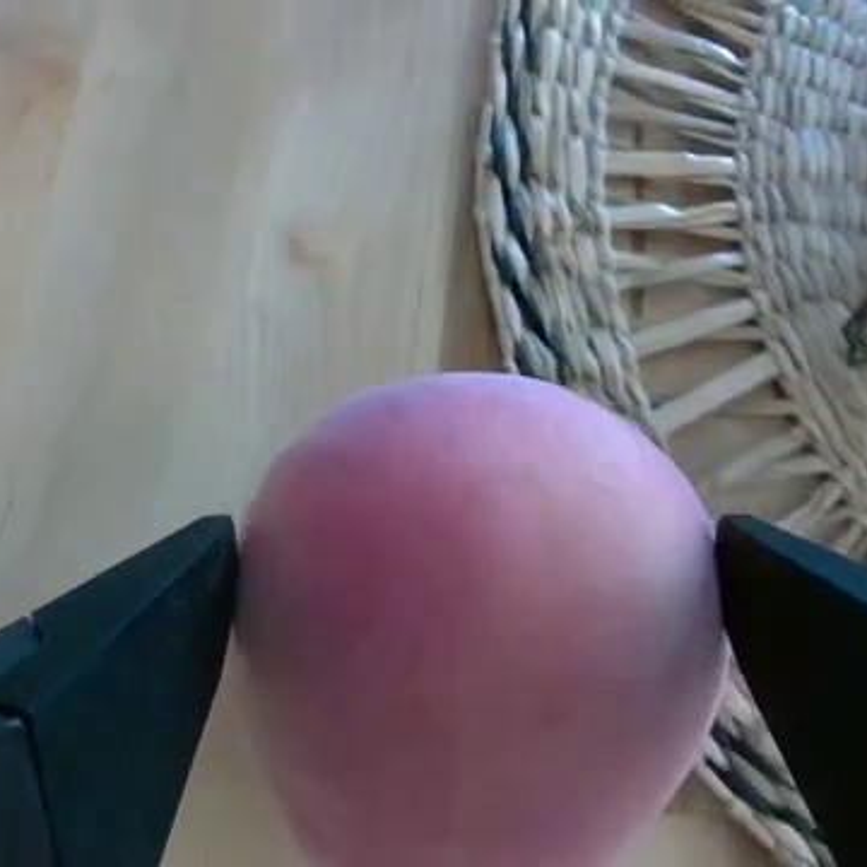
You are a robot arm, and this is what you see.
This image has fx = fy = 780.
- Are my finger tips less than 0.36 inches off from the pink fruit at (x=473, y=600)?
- No.
